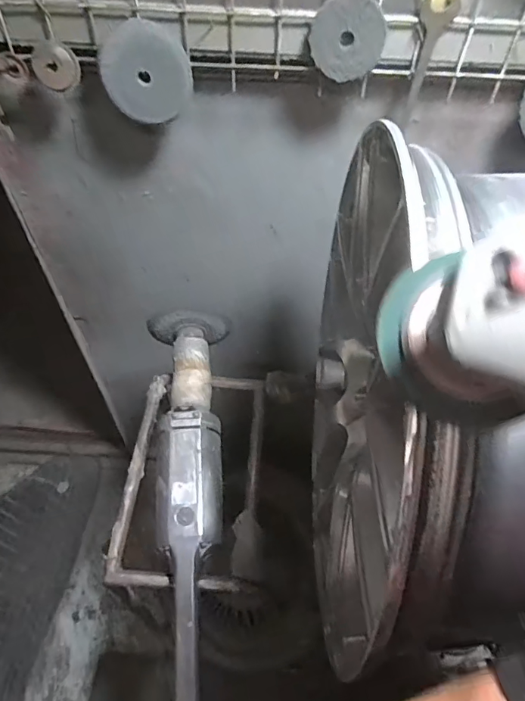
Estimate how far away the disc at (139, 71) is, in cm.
55.3
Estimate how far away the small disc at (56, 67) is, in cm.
54.7
